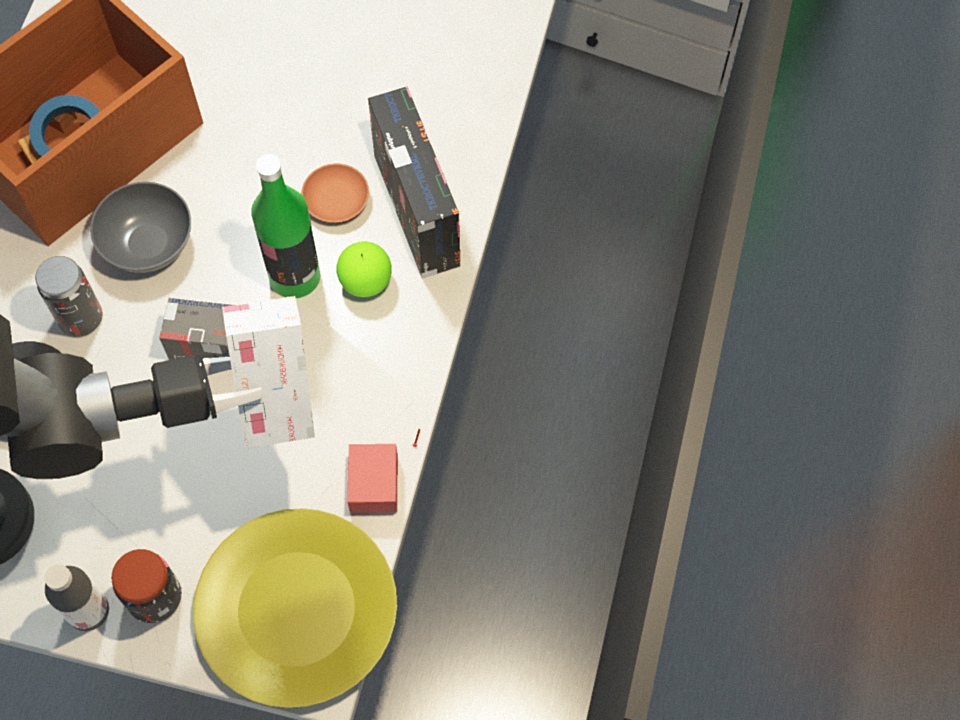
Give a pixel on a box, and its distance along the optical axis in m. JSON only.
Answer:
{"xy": [372, 478], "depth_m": 1.984}

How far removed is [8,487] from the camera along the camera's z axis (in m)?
1.99

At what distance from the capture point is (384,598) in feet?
6.38

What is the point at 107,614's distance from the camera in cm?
194.9

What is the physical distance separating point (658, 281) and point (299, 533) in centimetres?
143.1

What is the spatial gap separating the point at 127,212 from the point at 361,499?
0.58 metres

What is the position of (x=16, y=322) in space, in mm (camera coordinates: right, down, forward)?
(-660, -53, 2128)

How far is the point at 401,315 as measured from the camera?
2.13 m

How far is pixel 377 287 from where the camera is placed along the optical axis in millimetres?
2103

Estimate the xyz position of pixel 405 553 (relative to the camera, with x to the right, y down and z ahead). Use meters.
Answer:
(-0.148, 0.383, 2.960)

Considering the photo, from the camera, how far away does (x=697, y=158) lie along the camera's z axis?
10.956 ft

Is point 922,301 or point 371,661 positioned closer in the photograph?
point 371,661

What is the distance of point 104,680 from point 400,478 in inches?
44.06

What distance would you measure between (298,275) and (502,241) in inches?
47.77

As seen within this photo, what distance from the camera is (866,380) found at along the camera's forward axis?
10.224ft

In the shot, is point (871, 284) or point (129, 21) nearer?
point (129, 21)

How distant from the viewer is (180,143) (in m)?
2.25

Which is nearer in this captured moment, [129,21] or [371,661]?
[371,661]
